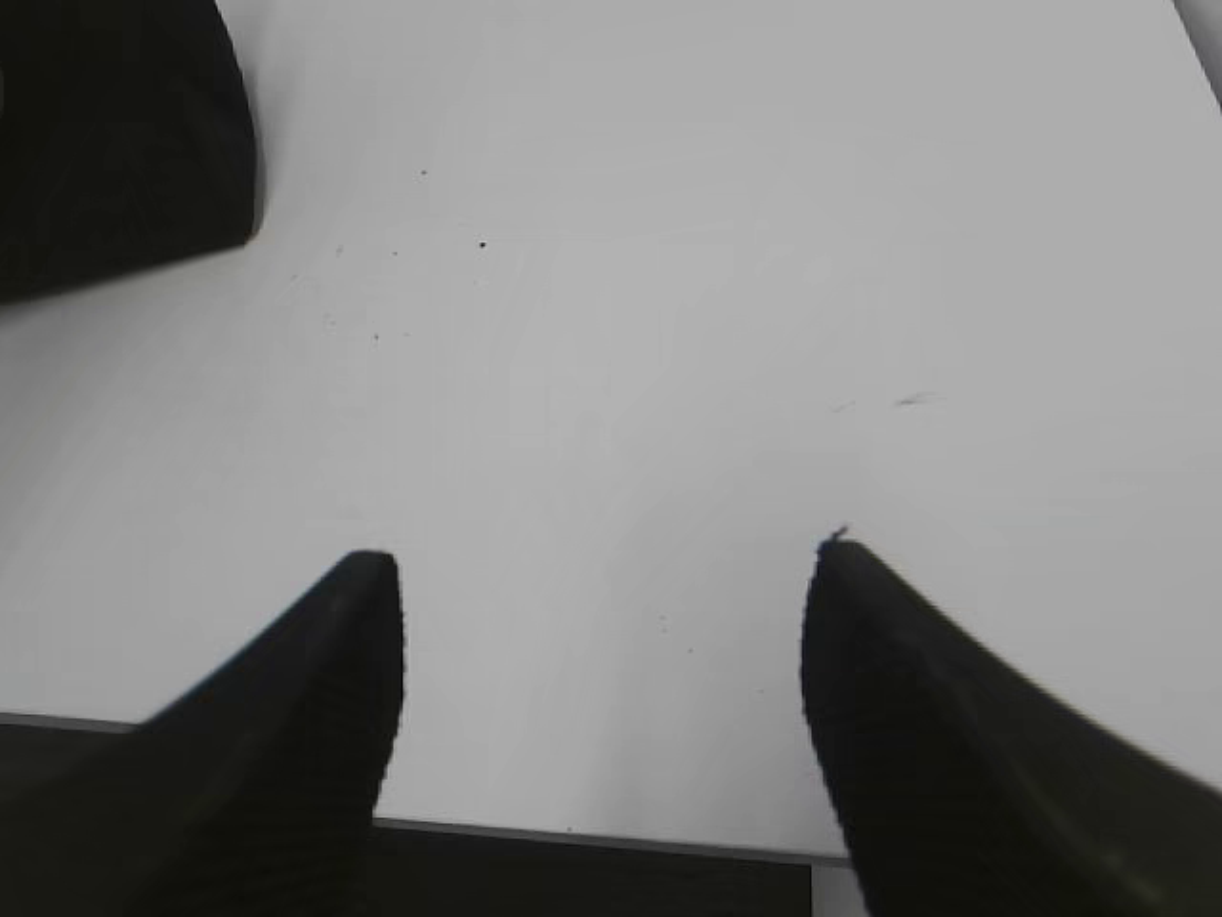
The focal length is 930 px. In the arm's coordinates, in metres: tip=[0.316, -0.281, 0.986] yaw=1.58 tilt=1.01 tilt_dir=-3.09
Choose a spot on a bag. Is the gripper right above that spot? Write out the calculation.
Bag: pixel (115, 134)
Spot straight below the gripper: (644, 883)
Gap right in the image ≈ -0.215 m
Gap up in the image ≈ 0.284 m
Image right, in the arm's axes = (cos(yaw), sin(yaw)) = (cos(1.58), sin(1.58)) = (-0.009, 1.000)
Image up, in the arm's axes = (-sin(yaw), cos(yaw)) = (-1.000, -0.009)
Move = gap right × image right + gap up × image up = -0.215 × (-0.009, 1.000) + 0.284 × (-1.000, -0.009) = (-0.282, -0.218) m
Target = tip + move = (0.316, -0.281) + (-0.282, -0.218) = (0.034, -0.499) m
Length of the move = √((-0.282)² + (-0.218)²) = 0.356 m
Lined up (within 0.02 m)? 0.356 ≥ 0.02, so no
